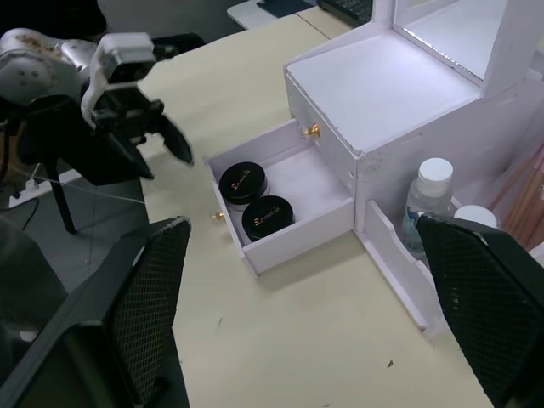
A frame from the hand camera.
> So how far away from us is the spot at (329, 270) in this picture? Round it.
13in
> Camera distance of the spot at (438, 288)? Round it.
4in
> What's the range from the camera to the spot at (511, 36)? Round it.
9in
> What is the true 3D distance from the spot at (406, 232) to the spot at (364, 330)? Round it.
4in
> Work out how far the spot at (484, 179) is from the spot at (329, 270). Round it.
7in
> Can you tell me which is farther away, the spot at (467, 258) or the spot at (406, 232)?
the spot at (406, 232)
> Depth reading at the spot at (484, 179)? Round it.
13in
